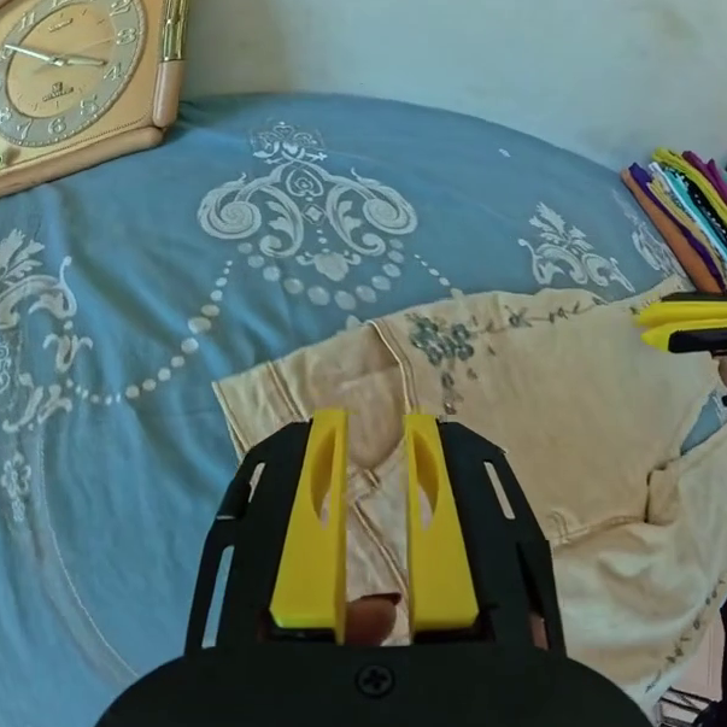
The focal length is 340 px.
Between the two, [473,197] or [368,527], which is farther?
[473,197]

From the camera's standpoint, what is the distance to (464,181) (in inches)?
21.69

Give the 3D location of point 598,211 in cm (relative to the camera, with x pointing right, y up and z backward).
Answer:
(55.9, 39.6, -67.8)

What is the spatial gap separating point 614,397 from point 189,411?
1.725ft

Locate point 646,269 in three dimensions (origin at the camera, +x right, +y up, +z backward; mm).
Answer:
(670, 260, -639)

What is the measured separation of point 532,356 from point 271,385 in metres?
0.302

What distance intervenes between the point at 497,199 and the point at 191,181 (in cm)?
49.3

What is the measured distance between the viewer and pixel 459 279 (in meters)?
0.439

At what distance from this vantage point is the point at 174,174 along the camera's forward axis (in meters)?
0.426

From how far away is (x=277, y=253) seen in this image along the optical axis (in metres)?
0.392

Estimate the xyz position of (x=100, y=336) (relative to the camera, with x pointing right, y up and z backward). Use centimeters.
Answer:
(-27.7, 4.0, -30.1)

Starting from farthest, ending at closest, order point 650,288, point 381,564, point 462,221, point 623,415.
point 650,288 > point 462,221 > point 623,415 > point 381,564

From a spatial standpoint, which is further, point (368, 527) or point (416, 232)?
point (416, 232)

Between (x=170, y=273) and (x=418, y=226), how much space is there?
329mm

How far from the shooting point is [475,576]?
0.061 meters

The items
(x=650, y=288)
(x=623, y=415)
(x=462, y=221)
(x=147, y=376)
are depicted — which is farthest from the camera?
(x=650, y=288)

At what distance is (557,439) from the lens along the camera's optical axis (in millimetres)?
343

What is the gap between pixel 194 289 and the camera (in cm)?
34.8

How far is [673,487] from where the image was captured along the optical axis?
0.318 metres

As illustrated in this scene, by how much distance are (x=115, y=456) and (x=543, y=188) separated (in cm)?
84.6

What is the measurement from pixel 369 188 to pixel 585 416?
0.435 metres

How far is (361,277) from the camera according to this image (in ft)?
1.319

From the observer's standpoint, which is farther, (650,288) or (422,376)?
(650,288)
